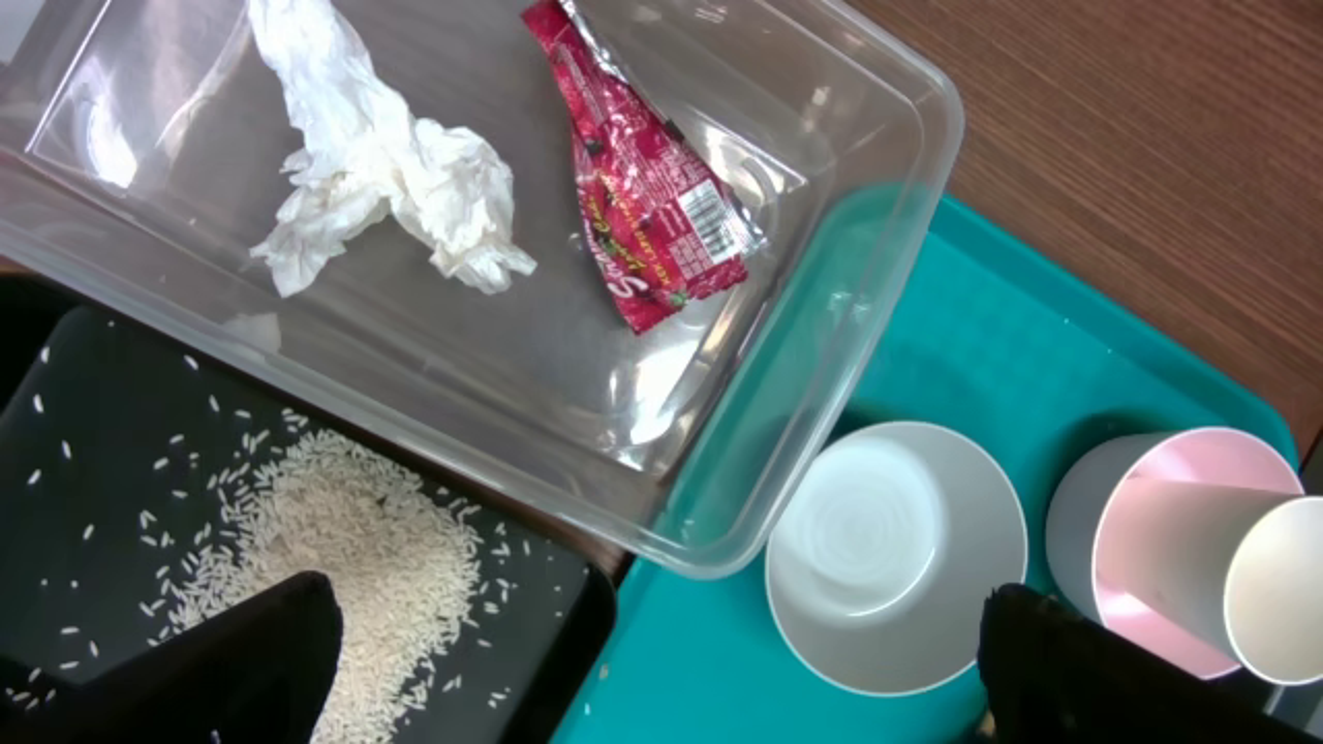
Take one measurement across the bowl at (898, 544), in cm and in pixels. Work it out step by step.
Real size ≈ 12.3 cm
Opposite edges: (824, 679), (966, 439)
Apparent size = √((966 - 824)² + (679 - 439)²) = 279 px
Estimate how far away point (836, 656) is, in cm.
30.6
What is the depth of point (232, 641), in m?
0.072
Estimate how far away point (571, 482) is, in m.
0.307
